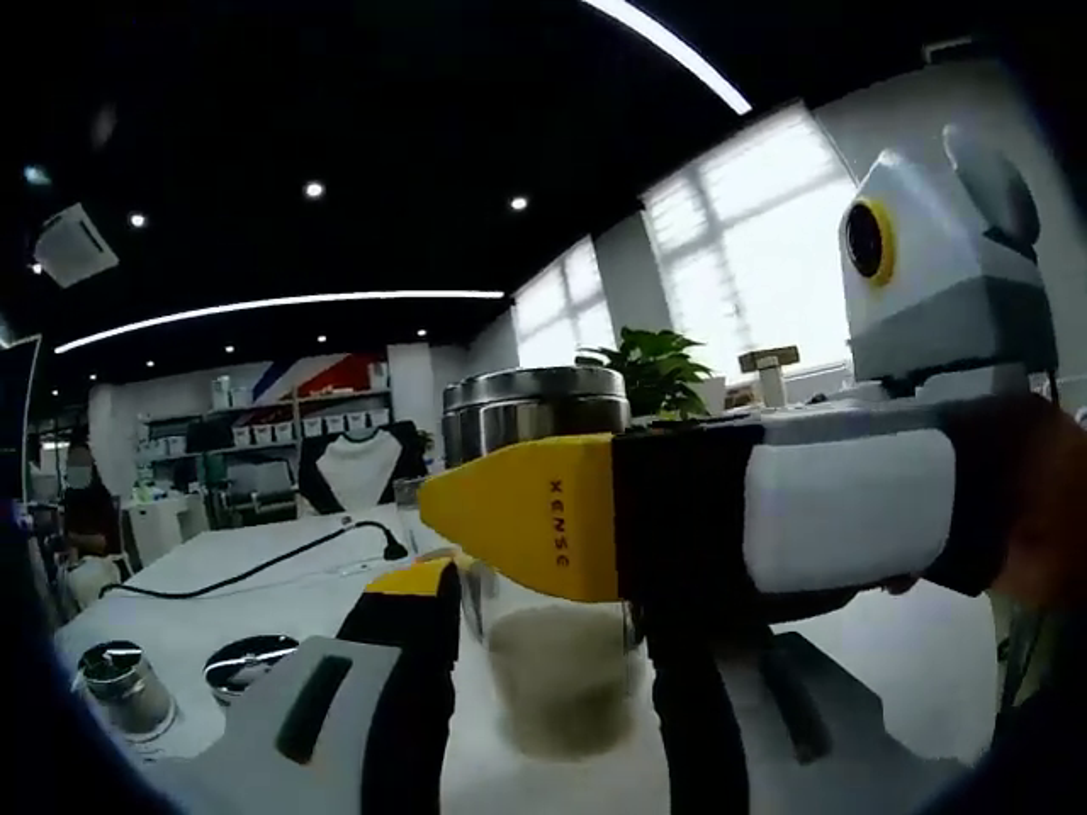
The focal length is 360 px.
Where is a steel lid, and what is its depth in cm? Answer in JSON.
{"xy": [571, 381], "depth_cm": 8.4}
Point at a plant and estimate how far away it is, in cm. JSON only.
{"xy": [654, 364], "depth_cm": 84.0}
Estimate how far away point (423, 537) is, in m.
0.289
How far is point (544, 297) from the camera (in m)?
3.989
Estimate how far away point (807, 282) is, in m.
1.717
